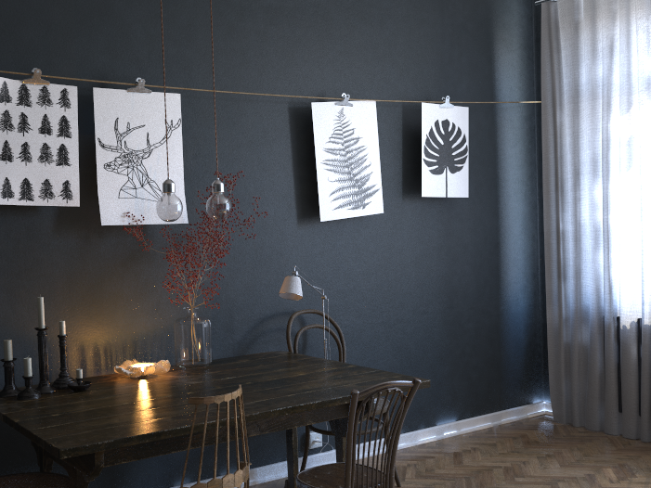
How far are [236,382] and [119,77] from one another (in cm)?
160

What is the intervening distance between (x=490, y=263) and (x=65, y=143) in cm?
300

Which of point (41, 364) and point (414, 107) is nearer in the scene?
point (41, 364)

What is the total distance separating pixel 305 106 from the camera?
4.63m

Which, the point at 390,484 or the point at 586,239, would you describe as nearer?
the point at 390,484

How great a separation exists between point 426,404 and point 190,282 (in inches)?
75.7

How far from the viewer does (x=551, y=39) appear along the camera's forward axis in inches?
215

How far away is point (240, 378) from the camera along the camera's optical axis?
11.9 feet

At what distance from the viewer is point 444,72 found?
5.29 meters

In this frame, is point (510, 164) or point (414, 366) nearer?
point (414, 366)

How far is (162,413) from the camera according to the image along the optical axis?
9.80 ft

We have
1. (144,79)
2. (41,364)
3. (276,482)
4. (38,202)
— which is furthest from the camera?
(276,482)

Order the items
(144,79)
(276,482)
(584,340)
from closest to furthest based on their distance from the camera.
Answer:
(144,79)
(276,482)
(584,340)

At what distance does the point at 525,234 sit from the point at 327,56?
1.98 meters

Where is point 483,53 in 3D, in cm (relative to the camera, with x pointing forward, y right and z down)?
(550, 103, -125)

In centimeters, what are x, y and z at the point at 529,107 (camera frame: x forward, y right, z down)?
(578, 140, -94)

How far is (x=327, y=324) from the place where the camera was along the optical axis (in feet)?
15.5

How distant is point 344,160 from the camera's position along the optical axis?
468 cm

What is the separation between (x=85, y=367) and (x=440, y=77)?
112 inches

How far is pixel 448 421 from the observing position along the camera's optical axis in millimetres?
5324

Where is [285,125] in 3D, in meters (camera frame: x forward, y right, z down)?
(4.55, -0.22, -0.65)

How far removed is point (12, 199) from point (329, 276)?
1.88 meters

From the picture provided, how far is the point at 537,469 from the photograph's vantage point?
458 cm
